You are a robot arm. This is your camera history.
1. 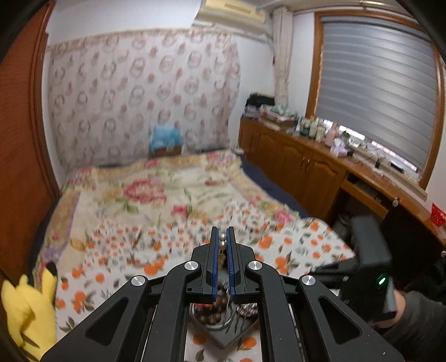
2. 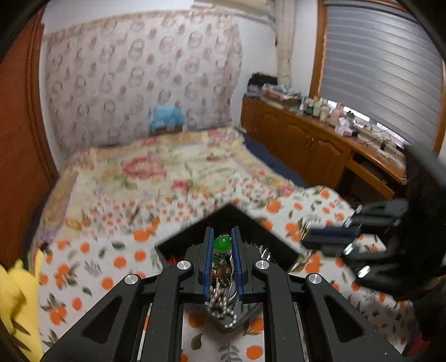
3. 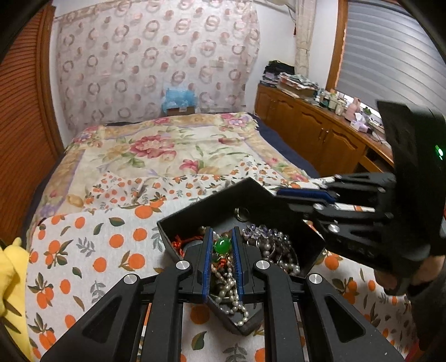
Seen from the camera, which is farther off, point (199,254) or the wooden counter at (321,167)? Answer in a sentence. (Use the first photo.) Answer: Between point (199,254) and the wooden counter at (321,167), the object deeper in the scene is the wooden counter at (321,167).
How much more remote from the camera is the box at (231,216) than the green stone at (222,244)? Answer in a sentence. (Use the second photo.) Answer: The camera's distance to the box at (231,216) is greater than its distance to the green stone at (222,244) by 13.9 cm.
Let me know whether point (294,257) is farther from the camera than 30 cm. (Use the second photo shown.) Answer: nope
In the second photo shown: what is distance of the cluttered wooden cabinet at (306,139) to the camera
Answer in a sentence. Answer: The camera depth at the cluttered wooden cabinet at (306,139) is 133.1 cm.
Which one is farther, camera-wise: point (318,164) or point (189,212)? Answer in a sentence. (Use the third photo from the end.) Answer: Comparing how far point (318,164) and point (189,212) are from the camera, the farther is point (318,164).
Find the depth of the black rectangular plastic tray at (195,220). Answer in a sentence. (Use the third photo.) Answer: The distance from the camera to the black rectangular plastic tray at (195,220) is 18.8 cm.
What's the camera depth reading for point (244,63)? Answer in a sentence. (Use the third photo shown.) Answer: Point (244,63) appears at a camera distance of 157.5 cm.
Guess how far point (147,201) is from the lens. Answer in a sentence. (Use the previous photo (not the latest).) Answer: Point (147,201) sits 64.1 cm from the camera.
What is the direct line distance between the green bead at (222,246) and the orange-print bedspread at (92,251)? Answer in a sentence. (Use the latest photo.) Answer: The orange-print bedspread at (92,251) lies at a distance from the green bead at (222,246) of about 17.2 cm.
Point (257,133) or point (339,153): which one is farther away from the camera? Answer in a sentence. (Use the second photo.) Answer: Between point (257,133) and point (339,153), the greater distance from the camera belongs to point (257,133).
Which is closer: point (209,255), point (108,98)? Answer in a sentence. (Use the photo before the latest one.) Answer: Out of point (209,255) and point (108,98), closest to the camera is point (209,255).
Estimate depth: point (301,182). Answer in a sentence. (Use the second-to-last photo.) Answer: The distance between the lens and point (301,182) is 91.7 cm.
